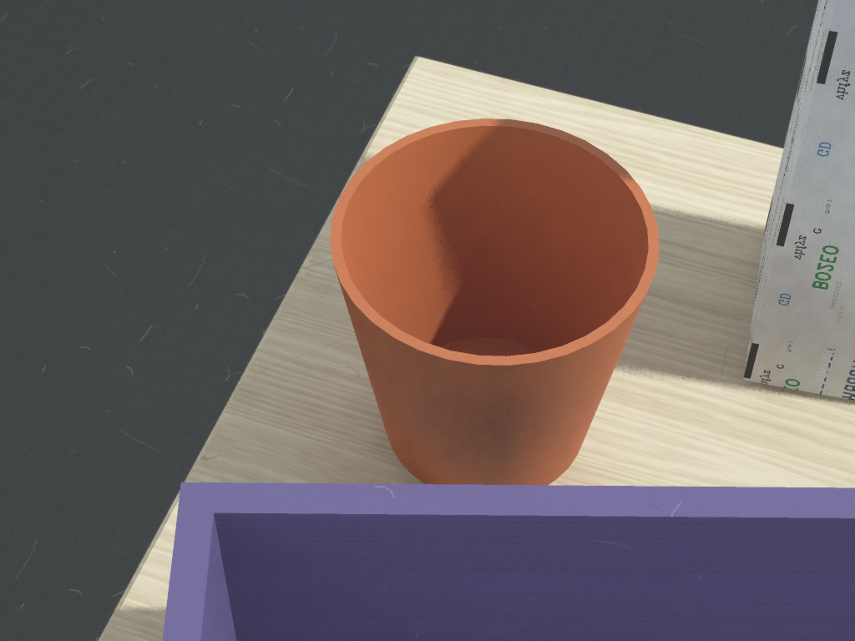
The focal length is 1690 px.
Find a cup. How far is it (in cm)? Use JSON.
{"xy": [492, 284], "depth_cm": 53.3}
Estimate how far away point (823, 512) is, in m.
0.424
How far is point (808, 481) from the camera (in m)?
0.519
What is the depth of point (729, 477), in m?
0.519
